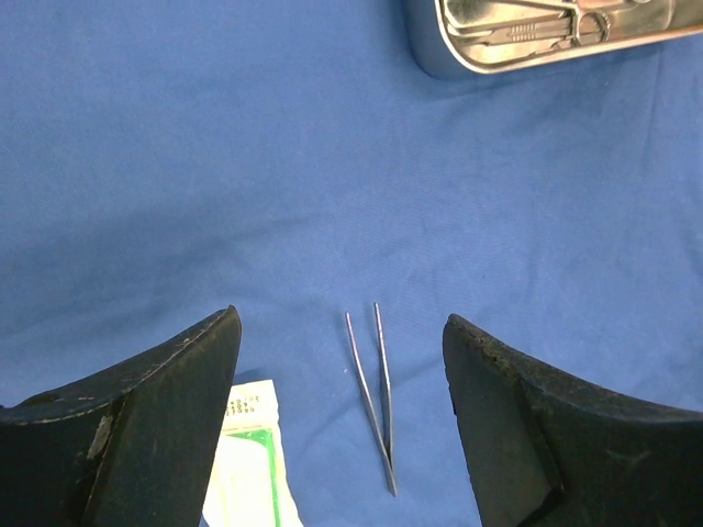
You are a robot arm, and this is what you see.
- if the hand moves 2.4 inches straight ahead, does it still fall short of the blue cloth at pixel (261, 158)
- yes
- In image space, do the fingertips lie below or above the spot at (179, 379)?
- above
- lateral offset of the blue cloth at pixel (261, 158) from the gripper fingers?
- 43 millimeters left
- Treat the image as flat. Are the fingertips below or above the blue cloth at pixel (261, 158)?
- below
